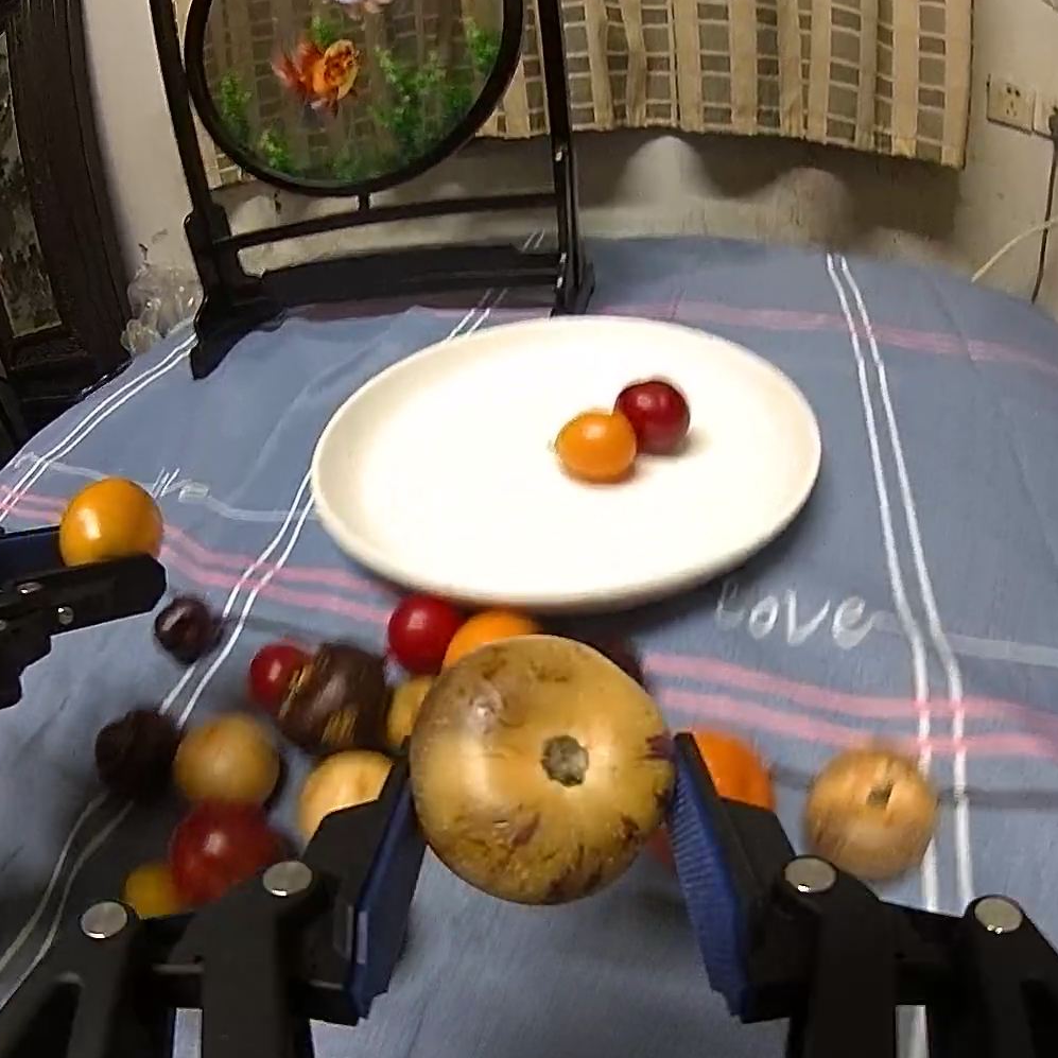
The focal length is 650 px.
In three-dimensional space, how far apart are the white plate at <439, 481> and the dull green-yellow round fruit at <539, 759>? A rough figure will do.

It's about 26 centimeters.

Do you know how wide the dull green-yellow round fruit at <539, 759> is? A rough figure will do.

The dull green-yellow round fruit at <539, 759>: about 4 centimeters.

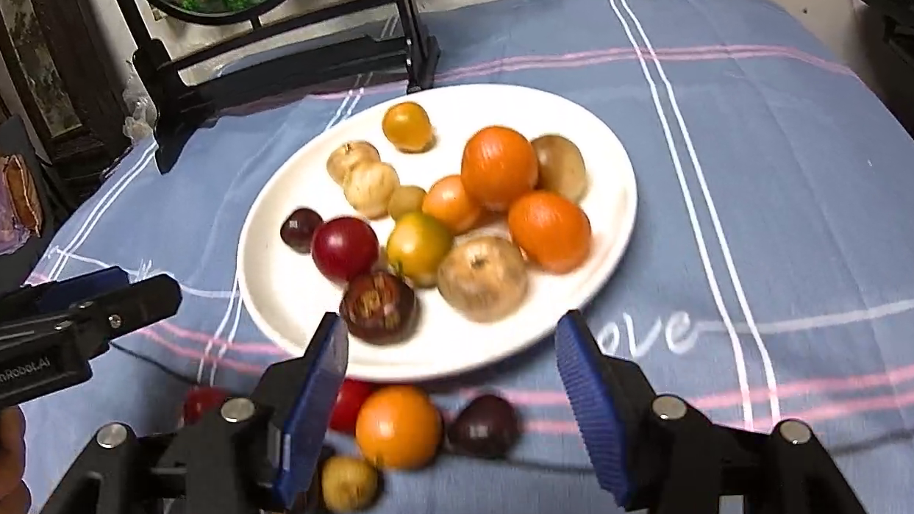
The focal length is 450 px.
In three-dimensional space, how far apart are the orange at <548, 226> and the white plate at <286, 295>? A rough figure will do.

It's about 16 centimeters.

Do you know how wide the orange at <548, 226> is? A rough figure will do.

The orange at <548, 226>: about 5 centimeters.

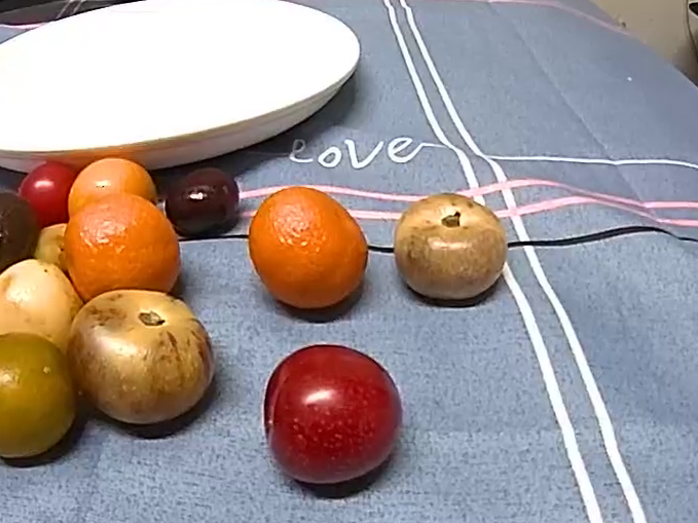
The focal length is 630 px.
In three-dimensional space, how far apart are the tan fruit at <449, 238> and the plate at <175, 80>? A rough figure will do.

It's about 24 centimeters.

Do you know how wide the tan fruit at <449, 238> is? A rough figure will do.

The tan fruit at <449, 238>: about 4 centimeters.

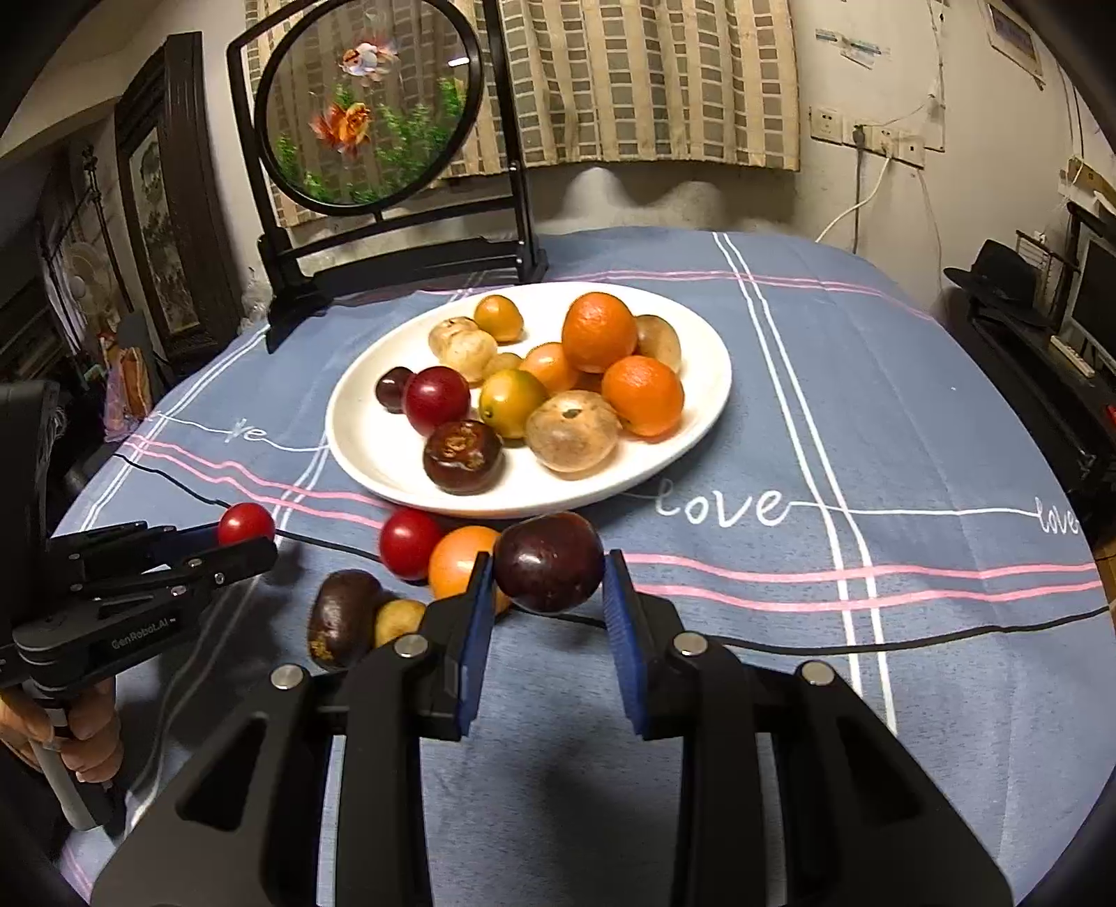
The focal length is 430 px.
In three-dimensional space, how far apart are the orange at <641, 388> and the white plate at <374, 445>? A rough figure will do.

It's about 16 centimeters.

